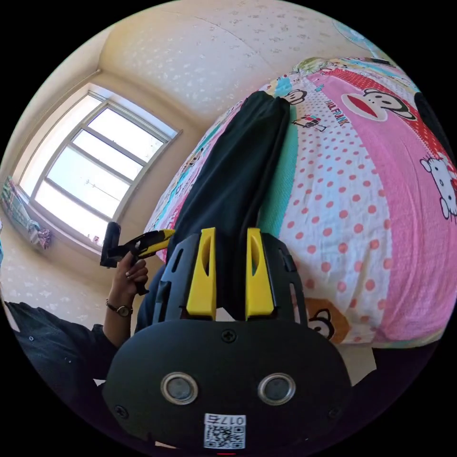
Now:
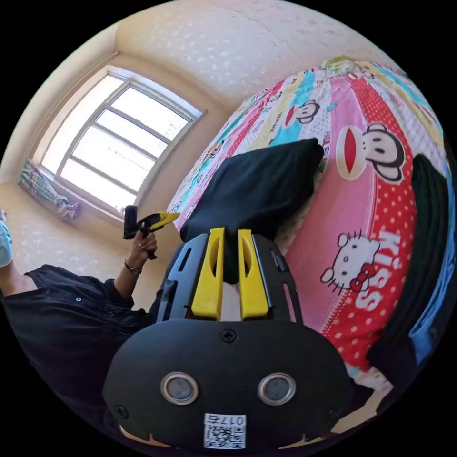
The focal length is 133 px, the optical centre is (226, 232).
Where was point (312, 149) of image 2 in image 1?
moved
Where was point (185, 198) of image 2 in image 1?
[163, 214]
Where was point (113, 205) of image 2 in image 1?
[85, 233]
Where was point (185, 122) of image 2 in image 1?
[160, 143]
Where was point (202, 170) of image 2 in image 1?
[180, 181]
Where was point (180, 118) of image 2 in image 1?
[155, 140]
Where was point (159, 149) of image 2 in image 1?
[133, 172]
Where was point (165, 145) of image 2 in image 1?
[140, 167]
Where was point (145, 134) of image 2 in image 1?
[119, 155]
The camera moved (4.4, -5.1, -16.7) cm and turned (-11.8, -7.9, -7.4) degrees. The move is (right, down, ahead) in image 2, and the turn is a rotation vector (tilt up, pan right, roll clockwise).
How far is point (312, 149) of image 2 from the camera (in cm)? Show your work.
Same point in image 1: it moved, so can't triangulate
Depth by eye ≈ 19.2 cm
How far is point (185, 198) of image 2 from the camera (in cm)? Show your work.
Same point in image 1: (163, 214)
Lens distortion: too large to triangulate
Depth by eye ≈ 84.9 cm
